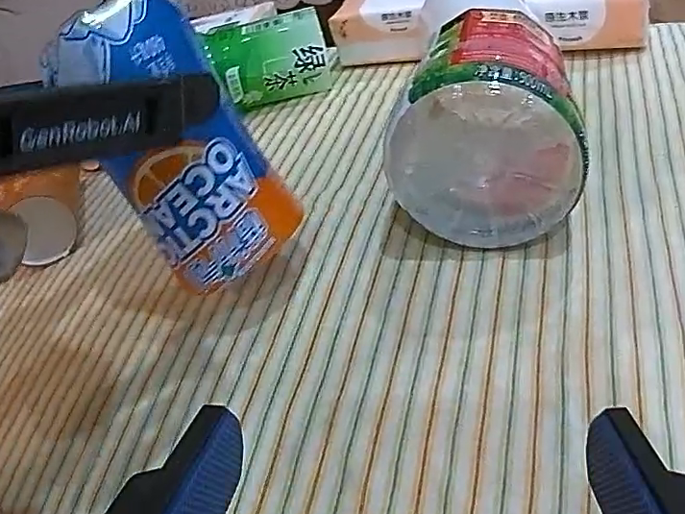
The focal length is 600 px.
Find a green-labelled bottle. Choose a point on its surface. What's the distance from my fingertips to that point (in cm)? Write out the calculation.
Where the fingertips would meet: pixel (418, 421), depth: about 12.9 cm
Green-labelled bottle: pixel (487, 132), depth: about 22.6 cm
Ahead = object depth - fingertip depth = 22.6 - 12.9 = 9.7 cm
Right of the fingertips: about 2.8 cm
Down from the fingertips: about -8.5 cm
Distance = sqrt(ahead^2 + right^2 + down^2) = sqrt(9.7^2 + 2.8^2 + (-8.5)^2) = 13.2 cm
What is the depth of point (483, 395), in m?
0.215
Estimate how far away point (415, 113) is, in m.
0.225
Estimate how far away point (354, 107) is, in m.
0.391
